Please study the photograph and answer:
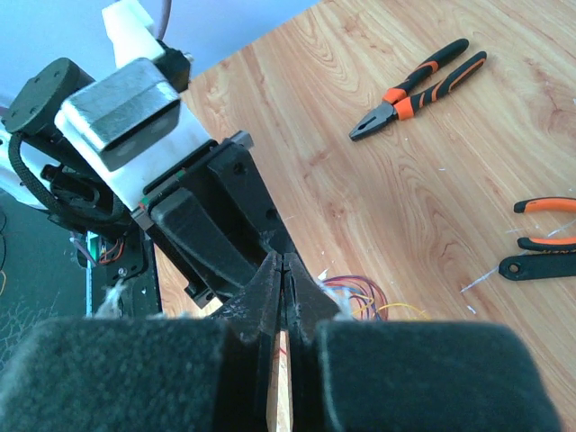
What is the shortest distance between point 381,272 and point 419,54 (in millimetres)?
329

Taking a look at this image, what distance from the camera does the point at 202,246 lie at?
0.180 meters

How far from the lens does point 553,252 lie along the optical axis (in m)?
0.335

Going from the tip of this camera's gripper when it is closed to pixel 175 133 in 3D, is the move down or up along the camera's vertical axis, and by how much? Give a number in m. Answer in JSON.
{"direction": "up", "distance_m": 0.062}

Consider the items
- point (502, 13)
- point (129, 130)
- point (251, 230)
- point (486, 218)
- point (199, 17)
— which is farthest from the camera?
point (199, 17)

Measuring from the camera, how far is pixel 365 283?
0.397 metres

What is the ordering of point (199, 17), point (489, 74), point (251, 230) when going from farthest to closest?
point (199, 17), point (489, 74), point (251, 230)

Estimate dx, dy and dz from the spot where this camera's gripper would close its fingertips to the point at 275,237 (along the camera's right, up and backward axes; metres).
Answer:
(0.001, 0.006, -0.049)

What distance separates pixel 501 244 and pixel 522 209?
0.041 m

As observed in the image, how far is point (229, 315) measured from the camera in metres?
0.080

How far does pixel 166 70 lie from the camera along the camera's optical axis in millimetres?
152

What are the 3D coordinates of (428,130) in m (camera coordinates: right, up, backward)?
(0.185, 0.108, -0.449)

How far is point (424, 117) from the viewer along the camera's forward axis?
0.459m

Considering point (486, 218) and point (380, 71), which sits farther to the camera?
point (380, 71)

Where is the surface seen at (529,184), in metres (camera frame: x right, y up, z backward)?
(0.265, 0.032, -0.376)

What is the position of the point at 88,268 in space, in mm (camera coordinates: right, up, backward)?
(-324, -91, -573)

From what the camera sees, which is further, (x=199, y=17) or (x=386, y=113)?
(x=199, y=17)

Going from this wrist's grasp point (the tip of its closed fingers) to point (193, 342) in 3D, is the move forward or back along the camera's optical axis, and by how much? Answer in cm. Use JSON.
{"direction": "back", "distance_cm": 11.7}

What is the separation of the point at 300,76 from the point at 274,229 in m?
0.447

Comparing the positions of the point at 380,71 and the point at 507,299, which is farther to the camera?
the point at 380,71

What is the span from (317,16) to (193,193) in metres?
0.579

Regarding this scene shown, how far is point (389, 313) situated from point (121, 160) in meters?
0.312

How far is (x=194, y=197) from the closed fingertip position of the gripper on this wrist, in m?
0.054

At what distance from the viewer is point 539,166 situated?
380 millimetres

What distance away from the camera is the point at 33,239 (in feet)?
2.152

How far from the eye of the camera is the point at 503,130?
41.1 cm

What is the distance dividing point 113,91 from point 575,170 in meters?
0.437
